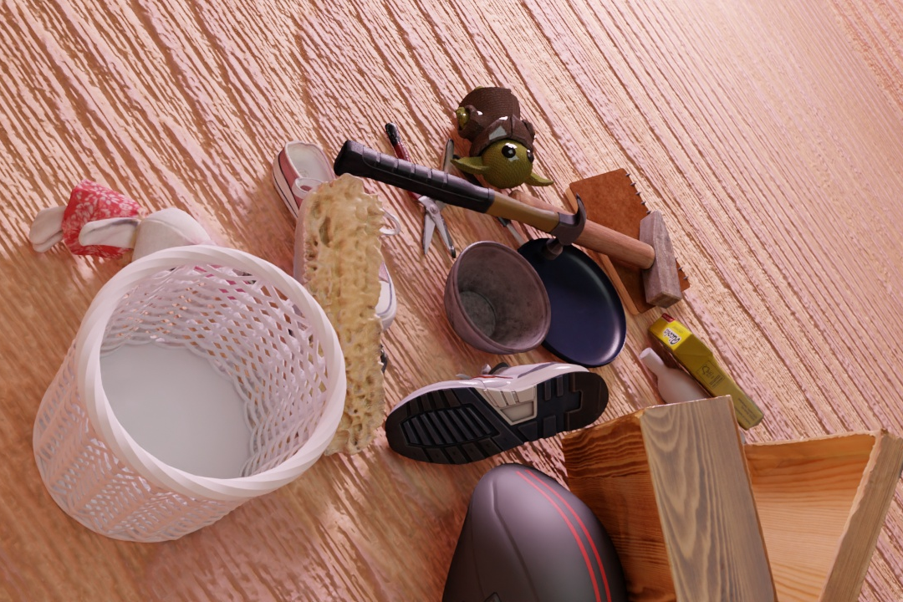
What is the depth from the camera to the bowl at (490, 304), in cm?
93.3
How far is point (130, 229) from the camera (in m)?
0.639
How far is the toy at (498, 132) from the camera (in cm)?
106.3
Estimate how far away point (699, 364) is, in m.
1.103
